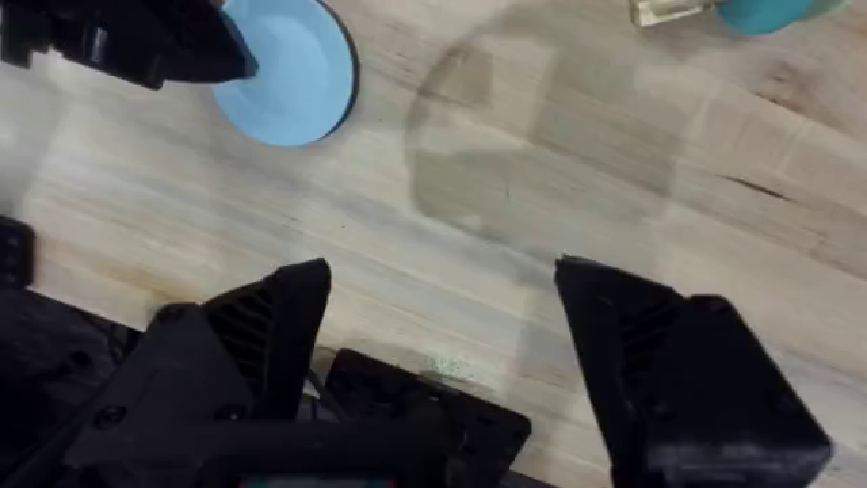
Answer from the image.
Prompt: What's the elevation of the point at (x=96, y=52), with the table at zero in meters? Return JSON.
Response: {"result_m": 0.098}

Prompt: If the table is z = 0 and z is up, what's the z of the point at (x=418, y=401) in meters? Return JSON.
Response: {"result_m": 0.016}

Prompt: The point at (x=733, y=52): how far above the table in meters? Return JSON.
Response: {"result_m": 0.000}

